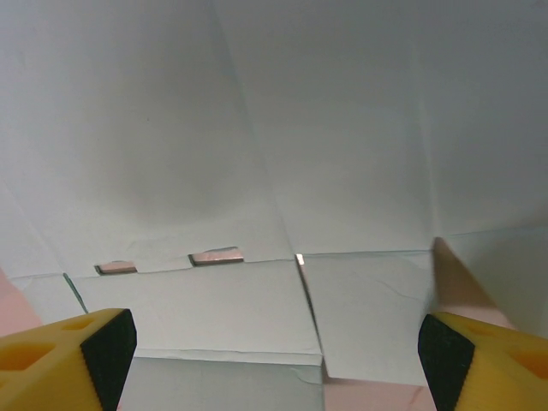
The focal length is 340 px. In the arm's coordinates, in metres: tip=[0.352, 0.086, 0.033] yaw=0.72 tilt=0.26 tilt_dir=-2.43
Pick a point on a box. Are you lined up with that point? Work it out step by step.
Box: at (339, 133)
Spot straight below the gripper: (291, 284)
Error right in the image ≈ 0.011 m
Error up in the image ≈ 0.050 m
Image right, in the arm's axes = (cos(yaw), sin(yaw)) = (cos(0.72), sin(0.72)) = (0.752, 0.659)
Image up, in the arm's axes = (-sin(yaw), cos(yaw)) = (-0.659, 0.752)
Move = error right × image right + error up × image up = 0.011 × (0.752, 0.659) + 0.050 × (-0.659, 0.752) = (-0.025, 0.045) m
New position = tip + move = (0.352, 0.086) + (-0.025, 0.045) = (0.327, 0.131) m
Distance to move = √((-0.025)² + 0.045²) = 0.051 m
Lined up (within 0.02 m)? 0.051 ≥ 0.02, so no
